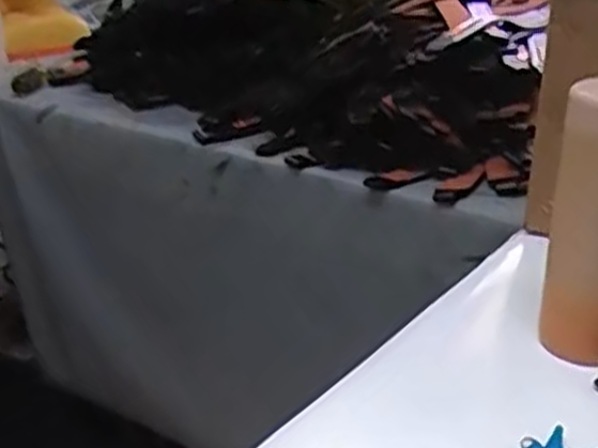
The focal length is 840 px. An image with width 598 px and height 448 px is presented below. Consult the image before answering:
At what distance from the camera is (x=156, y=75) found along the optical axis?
1.15 m

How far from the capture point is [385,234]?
886 millimetres

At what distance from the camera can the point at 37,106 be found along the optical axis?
47.19 inches

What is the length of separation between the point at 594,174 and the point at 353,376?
193mm

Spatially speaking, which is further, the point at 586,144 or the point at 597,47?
the point at 597,47

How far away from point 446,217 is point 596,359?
0.29 m

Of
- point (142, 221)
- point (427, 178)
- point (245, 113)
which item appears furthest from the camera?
point (142, 221)

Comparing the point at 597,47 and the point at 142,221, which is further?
the point at 142,221

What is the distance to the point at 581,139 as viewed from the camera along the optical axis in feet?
1.61

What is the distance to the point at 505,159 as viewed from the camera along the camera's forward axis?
2.785ft

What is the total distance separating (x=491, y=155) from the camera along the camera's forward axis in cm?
85.7

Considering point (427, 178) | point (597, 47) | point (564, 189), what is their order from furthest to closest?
point (427, 178)
point (597, 47)
point (564, 189)

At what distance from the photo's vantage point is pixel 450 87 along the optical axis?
0.89 meters

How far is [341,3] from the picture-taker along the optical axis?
1.09 meters

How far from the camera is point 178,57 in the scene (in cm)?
112.6

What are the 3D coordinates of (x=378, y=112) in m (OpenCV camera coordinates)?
(0.079, -0.111, 0.838)

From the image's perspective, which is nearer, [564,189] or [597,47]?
[564,189]

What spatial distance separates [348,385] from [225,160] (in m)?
0.47

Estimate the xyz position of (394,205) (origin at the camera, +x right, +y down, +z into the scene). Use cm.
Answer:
(9.4, -1.8, 83.2)

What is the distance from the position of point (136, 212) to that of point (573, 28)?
0.65m

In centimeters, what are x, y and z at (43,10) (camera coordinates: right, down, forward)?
(-44.9, -37.6, 151.8)

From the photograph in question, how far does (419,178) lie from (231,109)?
283mm

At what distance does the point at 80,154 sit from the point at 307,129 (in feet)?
1.17
